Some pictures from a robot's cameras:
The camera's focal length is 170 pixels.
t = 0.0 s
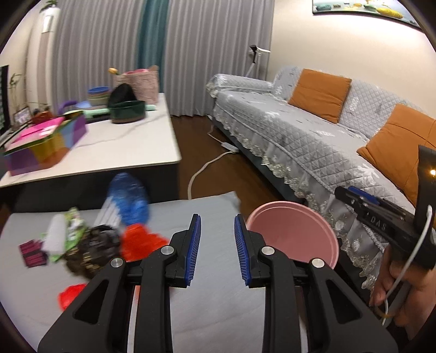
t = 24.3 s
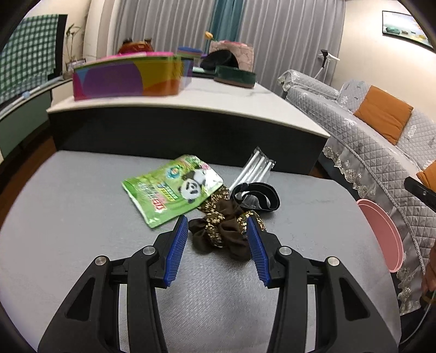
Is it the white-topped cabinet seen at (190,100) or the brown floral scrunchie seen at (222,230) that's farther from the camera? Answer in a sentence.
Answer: Of the white-topped cabinet seen at (190,100) and the brown floral scrunchie seen at (222,230), the one farther from the camera is the white-topped cabinet.
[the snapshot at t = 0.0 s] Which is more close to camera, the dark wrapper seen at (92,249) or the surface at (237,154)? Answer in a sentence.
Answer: Between the surface at (237,154) and the dark wrapper seen at (92,249), the nearer to the camera turns out to be the dark wrapper seen at (92,249).
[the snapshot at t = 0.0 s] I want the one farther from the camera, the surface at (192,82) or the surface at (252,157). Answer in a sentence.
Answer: Comparing how far the surface at (192,82) and the surface at (252,157) are from the camera, the farther is the surface at (192,82).
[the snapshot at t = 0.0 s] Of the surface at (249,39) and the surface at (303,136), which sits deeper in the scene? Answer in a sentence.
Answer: Between the surface at (249,39) and the surface at (303,136), the object deeper in the scene is the surface at (249,39).
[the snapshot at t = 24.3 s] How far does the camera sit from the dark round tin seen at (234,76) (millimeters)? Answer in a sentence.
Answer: In camera coordinates, the dark round tin seen at (234,76) has a depth of 461 mm.
